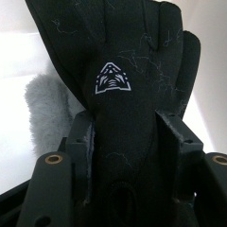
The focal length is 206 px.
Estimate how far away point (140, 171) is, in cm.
8.1
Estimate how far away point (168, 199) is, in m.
0.080
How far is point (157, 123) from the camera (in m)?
0.091
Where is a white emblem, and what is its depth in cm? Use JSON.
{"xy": [112, 78], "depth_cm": 9.4}
